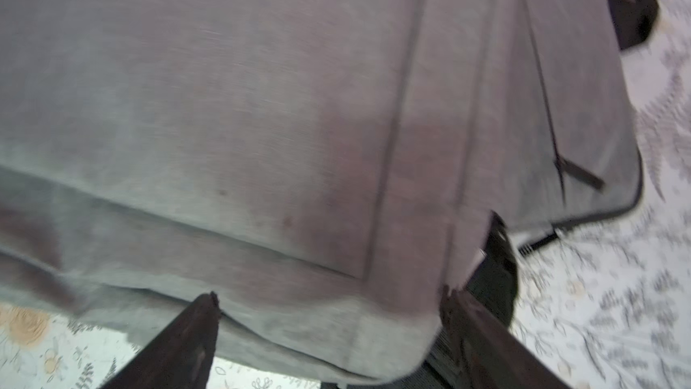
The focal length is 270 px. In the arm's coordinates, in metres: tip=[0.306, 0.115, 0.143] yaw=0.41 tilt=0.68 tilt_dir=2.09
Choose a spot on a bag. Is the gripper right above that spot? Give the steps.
Bag: at (256, 111)
Going straight down, the gripper lands at: (337, 294)
Error right in the picture ≈ -0.039 m
Error up in the picture ≈ 0.077 m
Picture right, in the arm's axes = (cos(yaw), sin(yaw)) = (cos(0.41), sin(0.41)) = (0.917, 0.399)
Picture up, in the arm's axes = (-sin(yaw), cos(yaw)) = (-0.399, 0.917)
Move = error right * picture right + error up * picture up = -0.039 * (0.917, 0.399) + 0.077 * (-0.399, 0.917) = (-0.066, 0.055) m
Goal = tip + move = (0.306, 0.115) + (-0.066, 0.055) = (0.240, 0.170) m
Length of the move = sqrt((-0.066)^2 + 0.055^2) = 0.086 m
Lined up (within 0.02 m)? 0.086 >= 0.02, so no
